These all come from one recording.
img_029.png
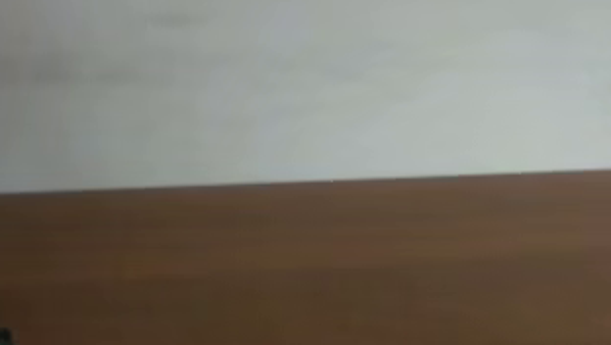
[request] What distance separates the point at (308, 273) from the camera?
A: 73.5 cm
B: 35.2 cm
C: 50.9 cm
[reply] C
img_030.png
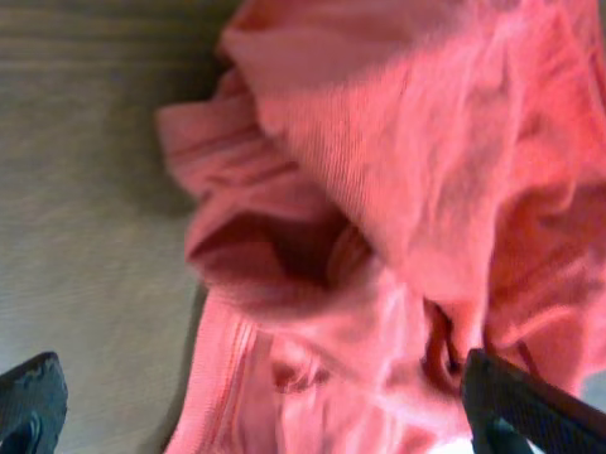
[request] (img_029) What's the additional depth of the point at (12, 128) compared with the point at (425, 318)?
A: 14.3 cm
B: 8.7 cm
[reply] A
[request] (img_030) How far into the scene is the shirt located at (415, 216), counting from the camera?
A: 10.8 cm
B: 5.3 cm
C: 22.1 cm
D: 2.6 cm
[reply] A
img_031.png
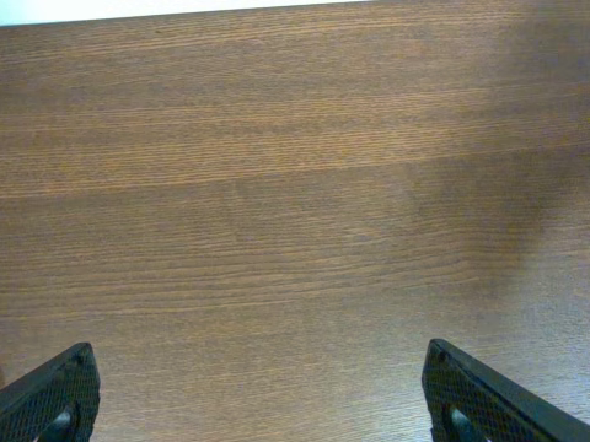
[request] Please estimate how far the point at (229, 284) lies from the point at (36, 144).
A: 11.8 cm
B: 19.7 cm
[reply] B
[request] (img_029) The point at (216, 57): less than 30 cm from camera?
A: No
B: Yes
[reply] A
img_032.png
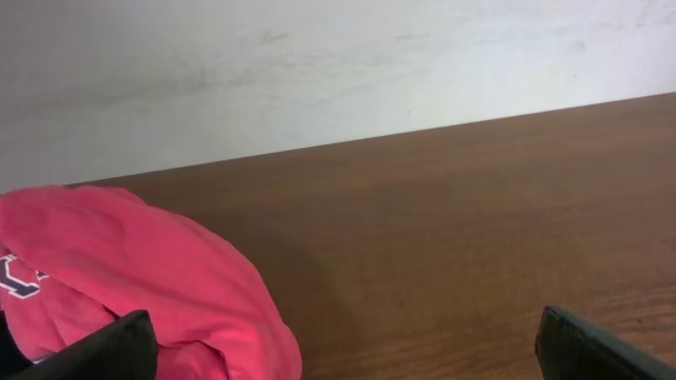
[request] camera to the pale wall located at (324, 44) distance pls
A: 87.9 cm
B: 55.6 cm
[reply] B
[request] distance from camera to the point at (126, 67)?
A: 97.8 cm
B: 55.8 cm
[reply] B
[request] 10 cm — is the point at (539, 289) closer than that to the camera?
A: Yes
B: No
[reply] B
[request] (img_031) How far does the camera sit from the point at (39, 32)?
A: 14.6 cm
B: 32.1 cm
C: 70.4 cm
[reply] B
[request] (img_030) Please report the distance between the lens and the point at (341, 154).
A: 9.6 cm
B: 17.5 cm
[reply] A
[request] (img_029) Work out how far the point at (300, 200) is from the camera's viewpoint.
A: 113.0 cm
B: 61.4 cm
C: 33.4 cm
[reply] B
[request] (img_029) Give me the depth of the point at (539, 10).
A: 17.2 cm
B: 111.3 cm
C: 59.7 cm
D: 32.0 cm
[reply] C
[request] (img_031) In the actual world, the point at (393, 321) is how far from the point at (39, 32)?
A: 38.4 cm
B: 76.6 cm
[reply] A
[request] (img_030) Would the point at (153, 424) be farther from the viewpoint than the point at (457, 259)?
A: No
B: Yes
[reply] B
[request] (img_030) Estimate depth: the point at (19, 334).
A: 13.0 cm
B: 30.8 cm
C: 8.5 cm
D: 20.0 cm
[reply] A
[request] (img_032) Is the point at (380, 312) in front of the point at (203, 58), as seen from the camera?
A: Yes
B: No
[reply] A
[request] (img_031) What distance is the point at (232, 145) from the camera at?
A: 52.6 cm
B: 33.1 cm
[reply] B
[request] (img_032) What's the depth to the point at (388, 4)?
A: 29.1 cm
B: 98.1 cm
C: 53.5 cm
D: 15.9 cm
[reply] C
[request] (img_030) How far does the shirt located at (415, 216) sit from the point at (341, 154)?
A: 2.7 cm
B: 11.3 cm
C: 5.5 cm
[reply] A
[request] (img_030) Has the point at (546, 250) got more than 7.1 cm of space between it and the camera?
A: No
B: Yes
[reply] B
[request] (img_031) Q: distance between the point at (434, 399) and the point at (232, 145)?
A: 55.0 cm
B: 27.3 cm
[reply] B
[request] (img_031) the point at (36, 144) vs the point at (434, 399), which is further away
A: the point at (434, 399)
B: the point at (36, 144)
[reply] B
